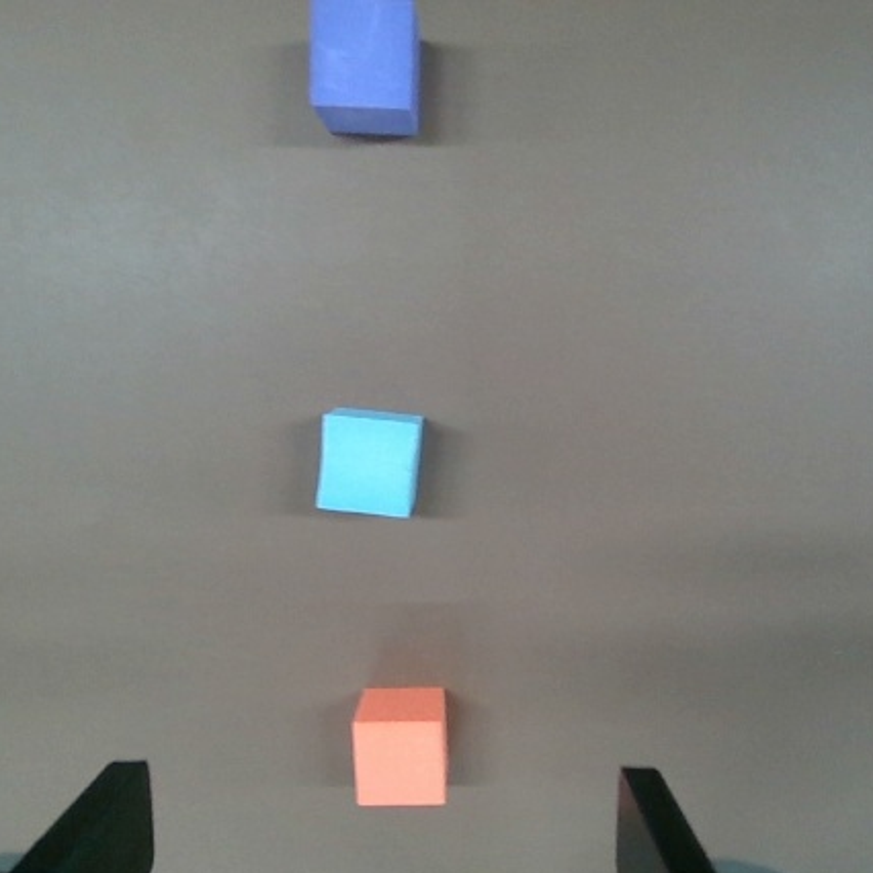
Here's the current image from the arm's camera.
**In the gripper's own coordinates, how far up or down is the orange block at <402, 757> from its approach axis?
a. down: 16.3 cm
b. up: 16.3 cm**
a

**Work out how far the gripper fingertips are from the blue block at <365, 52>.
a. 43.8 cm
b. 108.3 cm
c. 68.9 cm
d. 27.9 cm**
a

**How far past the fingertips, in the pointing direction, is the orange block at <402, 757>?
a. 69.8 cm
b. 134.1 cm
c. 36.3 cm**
c

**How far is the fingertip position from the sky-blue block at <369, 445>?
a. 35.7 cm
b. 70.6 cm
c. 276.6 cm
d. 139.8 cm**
a

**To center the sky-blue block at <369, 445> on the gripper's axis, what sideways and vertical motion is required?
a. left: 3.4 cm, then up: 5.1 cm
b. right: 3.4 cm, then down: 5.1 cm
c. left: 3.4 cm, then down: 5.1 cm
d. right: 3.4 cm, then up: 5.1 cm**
a

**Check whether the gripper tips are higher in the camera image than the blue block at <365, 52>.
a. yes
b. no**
b

